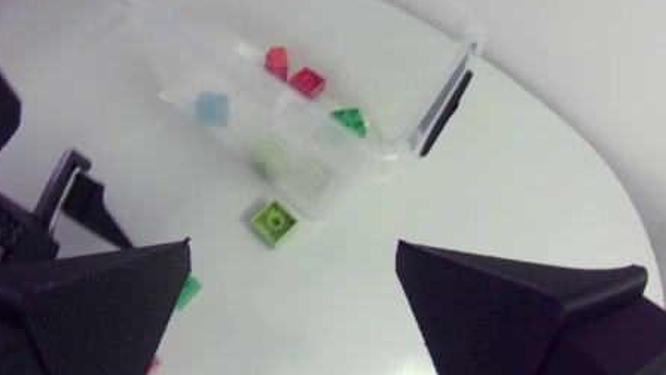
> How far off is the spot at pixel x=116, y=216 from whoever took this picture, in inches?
Looks like 11.3in.
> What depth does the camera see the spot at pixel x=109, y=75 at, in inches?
Its depth is about 13.8in.
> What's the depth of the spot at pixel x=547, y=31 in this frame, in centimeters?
I'd estimate 41.2cm.
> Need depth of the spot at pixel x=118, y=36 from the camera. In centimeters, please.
37.9cm.
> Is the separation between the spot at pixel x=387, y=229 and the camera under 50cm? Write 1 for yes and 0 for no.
1
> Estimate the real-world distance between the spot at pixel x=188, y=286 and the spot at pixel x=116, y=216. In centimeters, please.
Straight line: 11.1cm.
